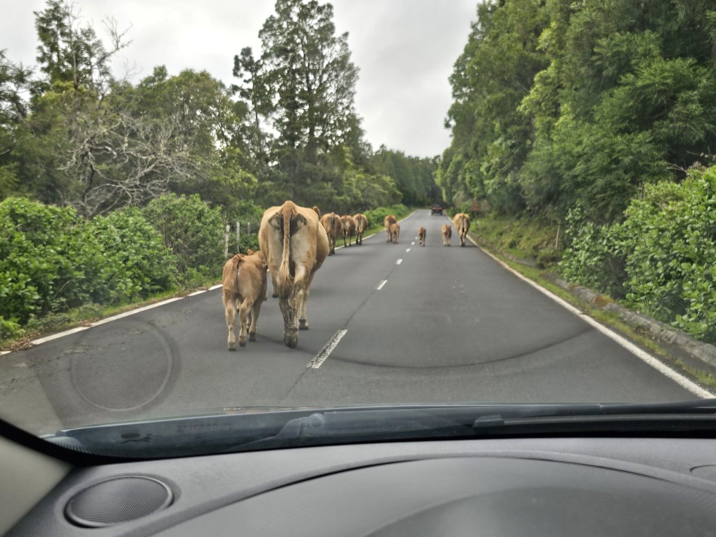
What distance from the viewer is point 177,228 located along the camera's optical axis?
14617 millimetres

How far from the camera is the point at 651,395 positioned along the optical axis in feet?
18.1

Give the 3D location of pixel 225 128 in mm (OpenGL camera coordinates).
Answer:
(-6733, 7096, -29781)

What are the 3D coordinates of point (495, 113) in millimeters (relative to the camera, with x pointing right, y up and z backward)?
(6097, 6890, -26031)

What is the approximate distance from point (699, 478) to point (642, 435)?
50cm

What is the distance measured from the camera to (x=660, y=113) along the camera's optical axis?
13.2 m

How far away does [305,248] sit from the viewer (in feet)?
26.6

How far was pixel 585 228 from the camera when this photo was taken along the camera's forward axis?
46.4ft

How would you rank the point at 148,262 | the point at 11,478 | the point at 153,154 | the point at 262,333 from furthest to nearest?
the point at 153,154
the point at 148,262
the point at 262,333
the point at 11,478

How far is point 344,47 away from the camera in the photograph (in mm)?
41875

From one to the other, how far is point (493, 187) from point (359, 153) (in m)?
32.1

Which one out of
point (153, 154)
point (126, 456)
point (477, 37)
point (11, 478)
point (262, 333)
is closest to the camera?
point (11, 478)

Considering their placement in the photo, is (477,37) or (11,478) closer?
(11,478)

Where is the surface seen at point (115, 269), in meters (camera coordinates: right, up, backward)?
(-4.45, -0.03, -10.78)

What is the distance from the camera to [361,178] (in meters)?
58.9

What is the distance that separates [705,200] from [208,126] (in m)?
19.2

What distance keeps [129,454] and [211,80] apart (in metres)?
25.7

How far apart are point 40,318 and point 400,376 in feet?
18.6

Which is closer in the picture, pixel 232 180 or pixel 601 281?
pixel 601 281

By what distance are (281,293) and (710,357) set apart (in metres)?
5.25

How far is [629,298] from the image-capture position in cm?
1045

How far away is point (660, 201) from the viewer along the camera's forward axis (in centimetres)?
1045

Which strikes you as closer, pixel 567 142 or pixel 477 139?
pixel 567 142
